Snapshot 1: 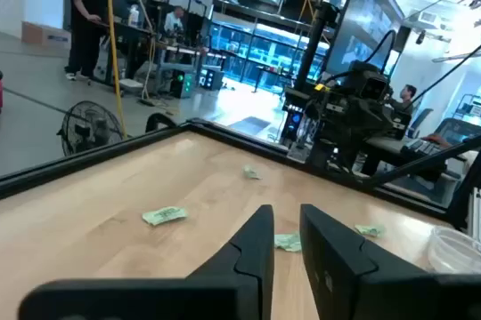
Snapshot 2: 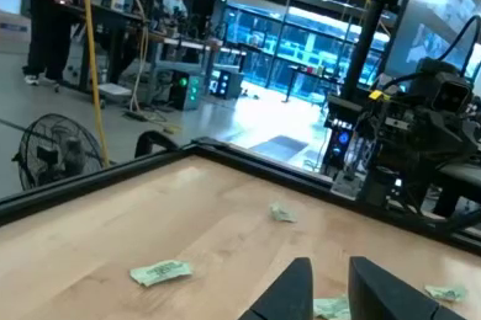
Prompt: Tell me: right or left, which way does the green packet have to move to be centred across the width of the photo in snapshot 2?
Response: right

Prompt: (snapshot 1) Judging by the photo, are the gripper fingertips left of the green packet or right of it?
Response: right

